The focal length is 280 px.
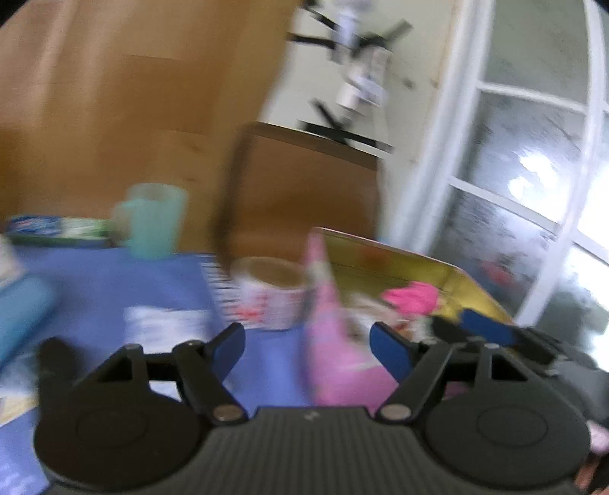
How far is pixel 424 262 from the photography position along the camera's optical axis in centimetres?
49.7

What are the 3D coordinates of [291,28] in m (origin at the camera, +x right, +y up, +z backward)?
(-0.036, 0.420, -0.381)

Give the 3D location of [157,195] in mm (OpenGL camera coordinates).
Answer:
(-218, 93, -350)

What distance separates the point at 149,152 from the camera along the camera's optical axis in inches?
15.25

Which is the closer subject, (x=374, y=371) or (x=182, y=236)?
(x=374, y=371)

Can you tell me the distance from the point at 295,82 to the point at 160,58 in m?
0.248

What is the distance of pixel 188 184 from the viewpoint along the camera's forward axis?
1.462 ft

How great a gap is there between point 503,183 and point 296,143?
45.6 cm

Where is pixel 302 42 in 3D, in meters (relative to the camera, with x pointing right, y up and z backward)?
(-0.018, 0.402, -0.407)

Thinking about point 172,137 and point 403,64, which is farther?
point 403,64

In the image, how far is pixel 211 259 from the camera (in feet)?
1.392

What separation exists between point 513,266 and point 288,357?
50.8 centimetres

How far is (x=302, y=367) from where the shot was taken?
0.257 meters

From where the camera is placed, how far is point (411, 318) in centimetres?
35.4

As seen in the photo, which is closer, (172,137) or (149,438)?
(149,438)

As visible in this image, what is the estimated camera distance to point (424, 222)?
2.265ft

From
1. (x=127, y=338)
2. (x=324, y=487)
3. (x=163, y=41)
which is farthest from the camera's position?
(x=163, y=41)

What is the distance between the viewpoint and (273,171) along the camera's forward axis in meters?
0.478

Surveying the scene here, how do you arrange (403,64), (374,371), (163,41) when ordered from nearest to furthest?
(374,371) < (163,41) < (403,64)

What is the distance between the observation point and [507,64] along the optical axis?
0.441 meters

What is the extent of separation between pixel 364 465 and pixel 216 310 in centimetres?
29.0

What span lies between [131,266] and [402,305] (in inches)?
14.97

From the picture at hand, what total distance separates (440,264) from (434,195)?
250 mm
